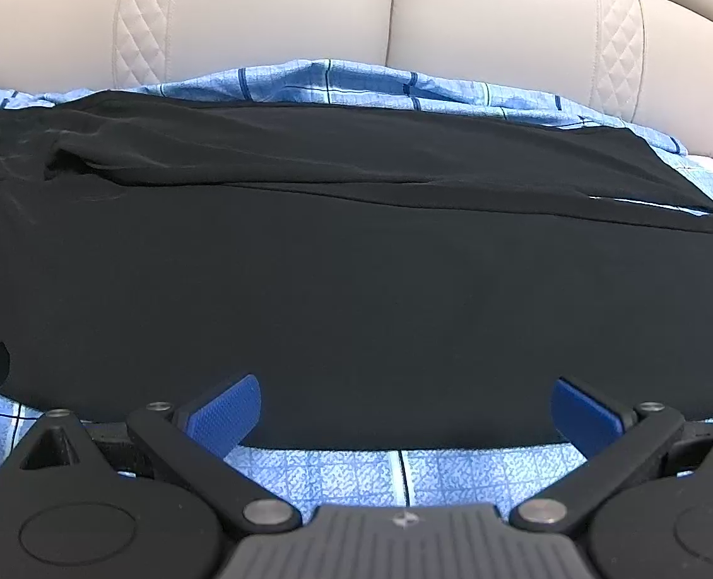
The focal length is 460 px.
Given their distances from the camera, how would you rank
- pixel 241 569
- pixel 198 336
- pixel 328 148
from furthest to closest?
pixel 328 148 → pixel 198 336 → pixel 241 569

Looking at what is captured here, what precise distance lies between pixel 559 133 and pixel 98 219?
0.49 m

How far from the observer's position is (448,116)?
489 mm

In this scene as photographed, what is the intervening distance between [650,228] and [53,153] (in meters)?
0.52

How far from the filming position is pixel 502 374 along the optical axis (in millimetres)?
233

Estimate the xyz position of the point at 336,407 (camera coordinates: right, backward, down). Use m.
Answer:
(-0.010, -0.220, 0.056)

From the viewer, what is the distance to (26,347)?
0.23 meters

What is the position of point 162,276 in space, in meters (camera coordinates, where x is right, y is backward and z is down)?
(-0.120, -0.273, -0.007)

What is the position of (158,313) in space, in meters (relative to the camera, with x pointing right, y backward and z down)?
(-0.114, -0.252, 0.015)

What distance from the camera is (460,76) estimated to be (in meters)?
0.55

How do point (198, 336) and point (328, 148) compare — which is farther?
point (328, 148)

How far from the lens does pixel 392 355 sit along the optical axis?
24.3 centimetres

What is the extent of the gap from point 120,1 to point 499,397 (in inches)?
25.37

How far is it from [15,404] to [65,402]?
1.49 inches

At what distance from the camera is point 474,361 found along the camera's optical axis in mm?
240

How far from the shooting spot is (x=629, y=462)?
6.5cm

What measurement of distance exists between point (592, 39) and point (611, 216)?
1.164 ft

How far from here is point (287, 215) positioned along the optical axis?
12.59 inches

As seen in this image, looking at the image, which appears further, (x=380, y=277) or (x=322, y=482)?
(x=380, y=277)

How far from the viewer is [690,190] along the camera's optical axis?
1.302 feet

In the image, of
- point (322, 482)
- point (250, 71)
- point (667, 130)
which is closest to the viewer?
point (322, 482)

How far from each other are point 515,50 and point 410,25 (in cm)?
14.3

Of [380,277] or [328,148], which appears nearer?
[380,277]
